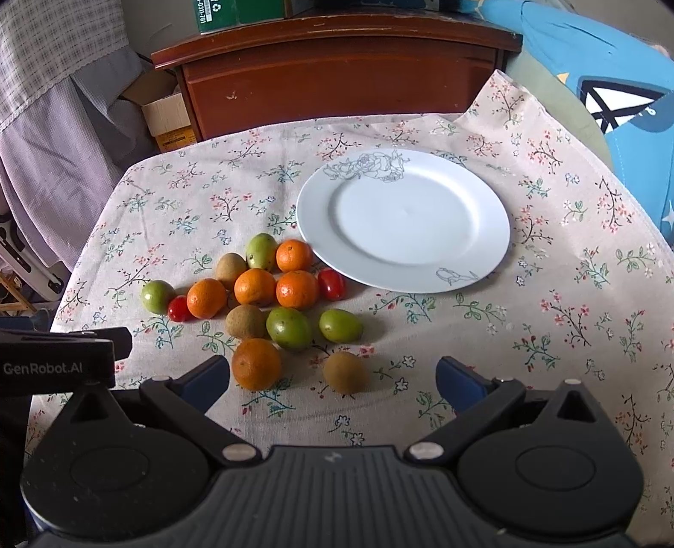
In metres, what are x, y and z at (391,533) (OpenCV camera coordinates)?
(0.008, 0.039, 0.035)

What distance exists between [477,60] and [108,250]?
525 mm

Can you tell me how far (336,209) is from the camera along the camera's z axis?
29.9 cm

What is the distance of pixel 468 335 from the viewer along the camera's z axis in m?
0.22

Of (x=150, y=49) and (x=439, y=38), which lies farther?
(x=150, y=49)

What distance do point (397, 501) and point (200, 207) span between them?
34.6cm

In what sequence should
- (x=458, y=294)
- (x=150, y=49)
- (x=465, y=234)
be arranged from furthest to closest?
(x=150, y=49) > (x=465, y=234) > (x=458, y=294)

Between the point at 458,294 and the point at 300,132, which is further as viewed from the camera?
the point at 300,132

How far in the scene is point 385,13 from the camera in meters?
0.29

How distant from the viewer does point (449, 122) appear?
386 millimetres

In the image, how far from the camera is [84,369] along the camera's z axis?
0.282 ft

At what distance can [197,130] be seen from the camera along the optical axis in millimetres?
402

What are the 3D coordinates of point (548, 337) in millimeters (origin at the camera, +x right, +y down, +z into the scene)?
(168, 49, 208)

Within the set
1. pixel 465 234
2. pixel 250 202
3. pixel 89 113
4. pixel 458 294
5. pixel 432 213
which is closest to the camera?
pixel 458 294

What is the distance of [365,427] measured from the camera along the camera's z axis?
7.13 inches

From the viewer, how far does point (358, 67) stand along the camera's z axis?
0.35 metres

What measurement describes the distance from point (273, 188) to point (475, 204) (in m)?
0.21

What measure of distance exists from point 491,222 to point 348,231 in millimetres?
136

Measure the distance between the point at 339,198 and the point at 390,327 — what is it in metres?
0.14

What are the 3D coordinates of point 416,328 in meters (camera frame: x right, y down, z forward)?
(0.058, 0.039, 0.224)

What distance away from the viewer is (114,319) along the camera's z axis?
0.783ft

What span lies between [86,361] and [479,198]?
0.33 m
